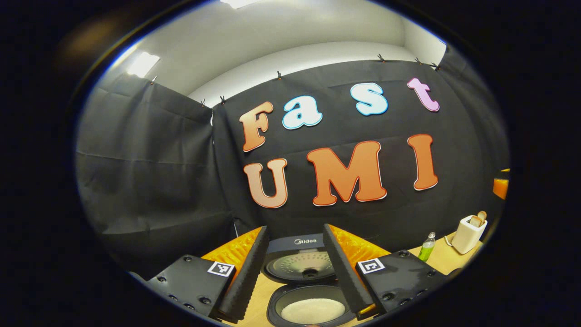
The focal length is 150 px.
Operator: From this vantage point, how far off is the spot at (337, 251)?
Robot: 9.1 cm
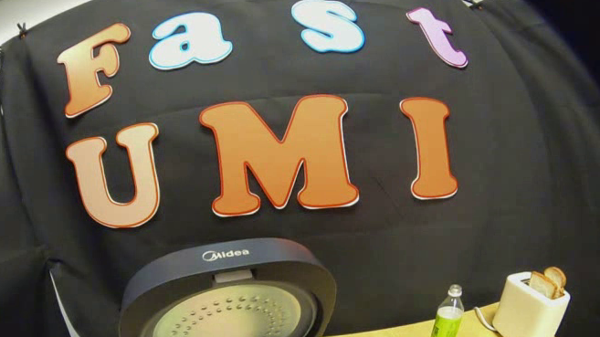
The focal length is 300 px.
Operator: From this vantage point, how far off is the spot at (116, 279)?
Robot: 72.8 cm
